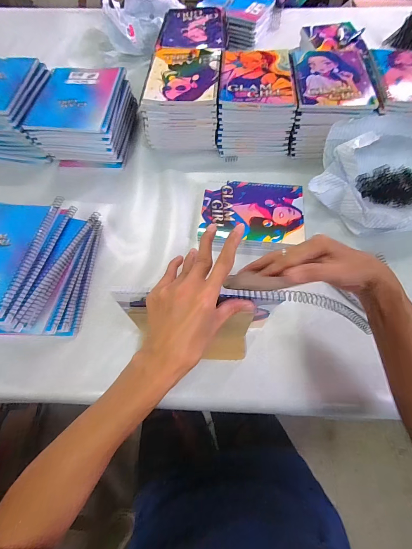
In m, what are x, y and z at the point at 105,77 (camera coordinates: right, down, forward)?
(-0.213, -0.418, 0.566)

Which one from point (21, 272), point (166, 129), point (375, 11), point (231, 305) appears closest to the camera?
point (231, 305)

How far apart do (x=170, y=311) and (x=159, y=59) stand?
2.059ft

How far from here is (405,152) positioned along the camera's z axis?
563 mm

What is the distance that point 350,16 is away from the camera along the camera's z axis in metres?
0.915

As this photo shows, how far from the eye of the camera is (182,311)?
252 mm

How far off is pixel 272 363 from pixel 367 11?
1.238 meters

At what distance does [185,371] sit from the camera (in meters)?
0.258

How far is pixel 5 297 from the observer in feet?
1.188

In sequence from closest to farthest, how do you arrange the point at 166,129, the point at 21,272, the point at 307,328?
the point at 21,272
the point at 307,328
the point at 166,129

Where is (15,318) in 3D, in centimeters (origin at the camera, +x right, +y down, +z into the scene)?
(-26.1, 6.0, 36.6)

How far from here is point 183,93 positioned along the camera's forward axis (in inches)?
21.46

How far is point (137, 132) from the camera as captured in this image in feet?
2.164

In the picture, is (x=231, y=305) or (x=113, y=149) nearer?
(x=231, y=305)

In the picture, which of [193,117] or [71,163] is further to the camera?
[71,163]

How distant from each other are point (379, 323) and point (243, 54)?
2.108 ft

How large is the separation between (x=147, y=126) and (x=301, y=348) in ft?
1.785

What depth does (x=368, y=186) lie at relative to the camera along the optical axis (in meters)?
0.558

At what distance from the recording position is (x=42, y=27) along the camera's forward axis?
101.5 cm

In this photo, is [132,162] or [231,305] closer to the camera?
[231,305]

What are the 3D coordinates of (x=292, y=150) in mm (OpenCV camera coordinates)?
(195, -280, 599)

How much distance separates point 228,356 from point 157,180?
403mm

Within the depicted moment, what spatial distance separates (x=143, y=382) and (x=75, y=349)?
0.235 m
